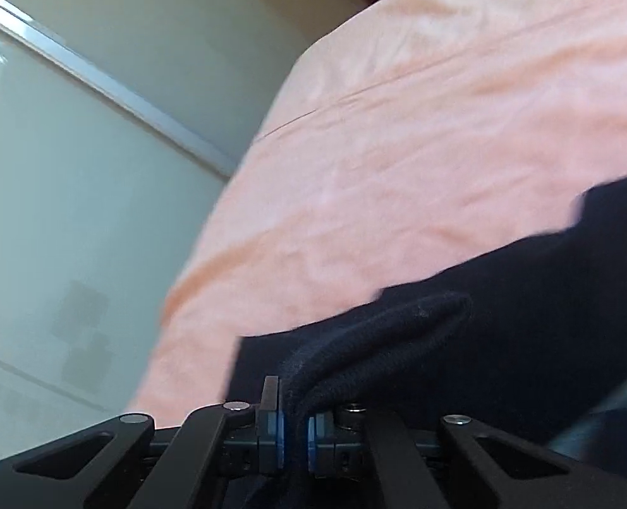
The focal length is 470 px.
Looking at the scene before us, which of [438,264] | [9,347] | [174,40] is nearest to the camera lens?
[438,264]

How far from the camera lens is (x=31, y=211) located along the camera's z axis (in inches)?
23.59

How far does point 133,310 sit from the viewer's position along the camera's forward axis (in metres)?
0.688

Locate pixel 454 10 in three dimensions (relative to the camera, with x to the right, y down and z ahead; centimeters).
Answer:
(12.4, -21.3, 35.8)

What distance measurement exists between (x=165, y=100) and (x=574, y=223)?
2.449ft

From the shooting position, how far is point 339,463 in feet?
0.292

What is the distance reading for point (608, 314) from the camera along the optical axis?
0.156 meters

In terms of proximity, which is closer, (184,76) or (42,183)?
(42,183)

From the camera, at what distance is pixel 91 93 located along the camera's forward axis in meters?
0.675

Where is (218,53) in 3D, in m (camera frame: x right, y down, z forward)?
(-0.187, -0.406, 0.875)

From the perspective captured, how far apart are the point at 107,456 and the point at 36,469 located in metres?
0.013

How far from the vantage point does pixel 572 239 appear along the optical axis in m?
0.182

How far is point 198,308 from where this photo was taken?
419mm

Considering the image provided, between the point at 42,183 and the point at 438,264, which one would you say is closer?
the point at 438,264

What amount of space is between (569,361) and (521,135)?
137 mm

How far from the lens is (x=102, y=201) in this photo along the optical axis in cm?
67.6

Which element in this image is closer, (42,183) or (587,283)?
(587,283)

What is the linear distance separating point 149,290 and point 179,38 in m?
0.490

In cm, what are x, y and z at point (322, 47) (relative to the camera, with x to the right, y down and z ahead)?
(1.2, -24.7, 52.5)

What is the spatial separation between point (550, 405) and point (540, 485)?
114mm

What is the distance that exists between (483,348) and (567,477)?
13.3cm

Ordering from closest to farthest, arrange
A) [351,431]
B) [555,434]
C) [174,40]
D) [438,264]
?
[351,431]
[555,434]
[438,264]
[174,40]

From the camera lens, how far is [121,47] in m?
0.731
